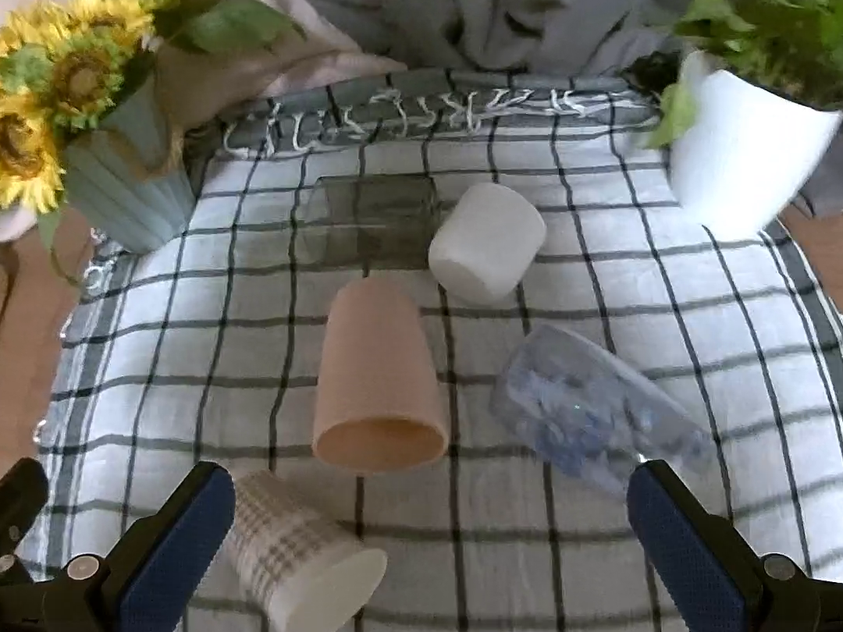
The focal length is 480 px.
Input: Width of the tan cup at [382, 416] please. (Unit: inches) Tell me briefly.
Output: Side to side, the width of the tan cup at [382, 416] is about 2.5 in.
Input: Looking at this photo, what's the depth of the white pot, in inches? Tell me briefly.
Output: Seen from the camera, the white pot lies at a depth of 10.6 in.
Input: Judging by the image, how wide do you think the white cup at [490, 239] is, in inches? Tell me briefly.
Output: The white cup at [490, 239] is approximately 2.5 in in width.
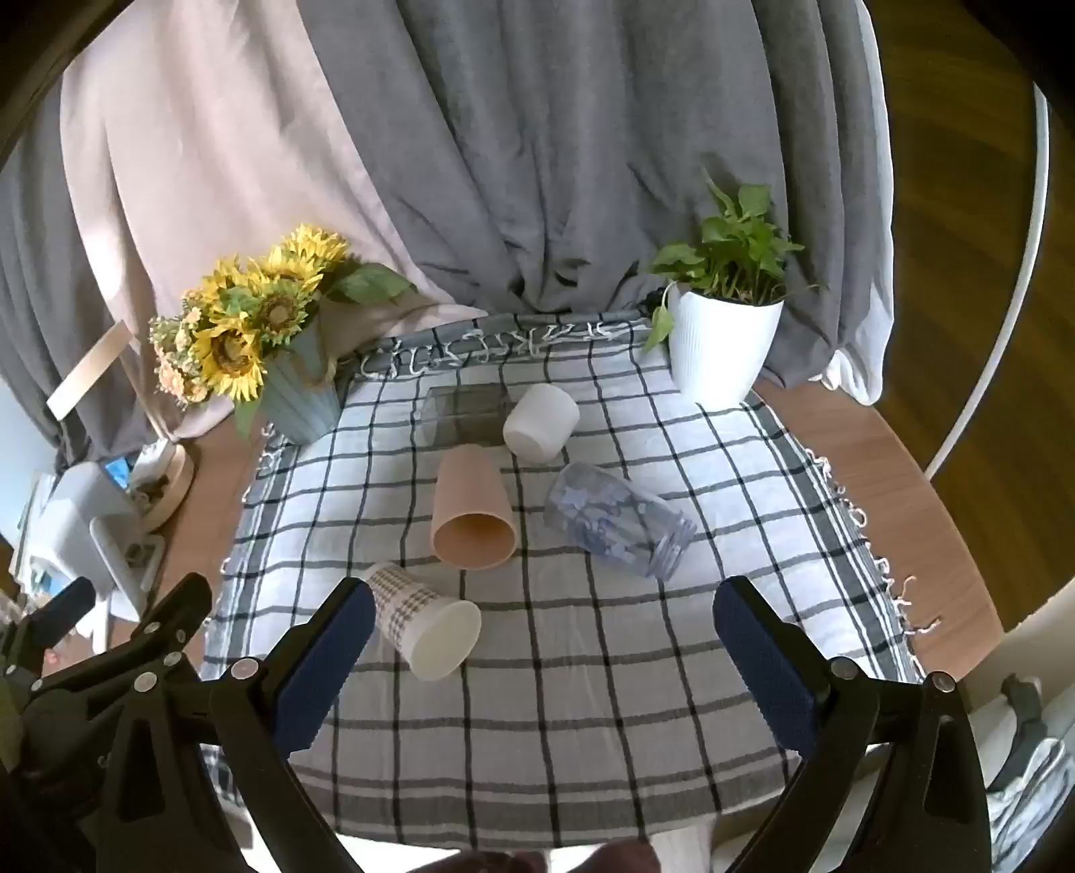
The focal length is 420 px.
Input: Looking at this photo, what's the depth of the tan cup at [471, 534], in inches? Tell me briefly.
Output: Seen from the camera, the tan cup at [471, 534] lies at a depth of 14.6 in.
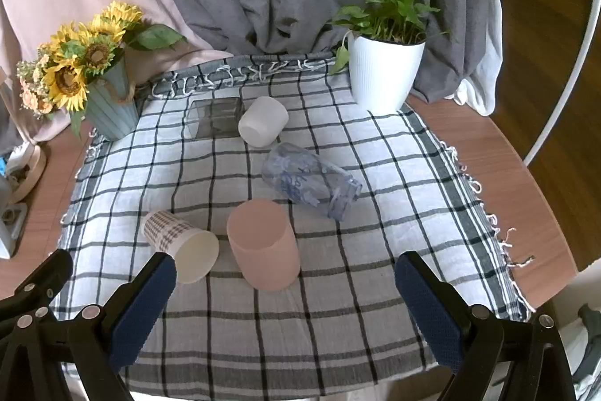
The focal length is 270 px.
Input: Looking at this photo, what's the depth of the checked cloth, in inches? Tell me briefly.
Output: Seen from the camera, the checked cloth lies at a depth of 10.5 in.
